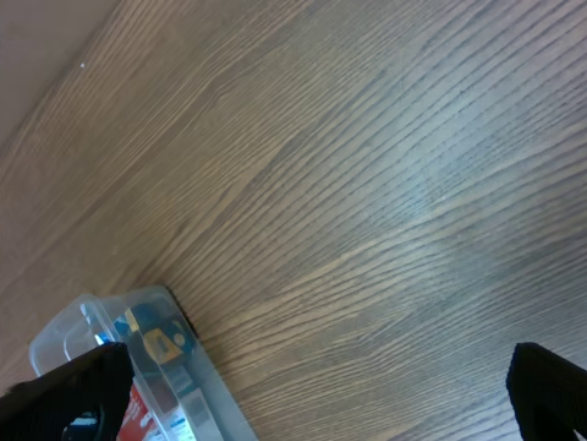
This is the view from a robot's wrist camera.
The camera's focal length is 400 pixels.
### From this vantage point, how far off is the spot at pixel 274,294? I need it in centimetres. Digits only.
41.3

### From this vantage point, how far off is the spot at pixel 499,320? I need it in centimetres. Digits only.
31.8

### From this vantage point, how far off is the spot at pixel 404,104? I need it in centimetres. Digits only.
33.6

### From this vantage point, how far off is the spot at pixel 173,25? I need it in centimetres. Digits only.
43.8

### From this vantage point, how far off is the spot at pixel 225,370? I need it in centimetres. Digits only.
45.0

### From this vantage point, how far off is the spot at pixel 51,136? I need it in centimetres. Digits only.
54.6

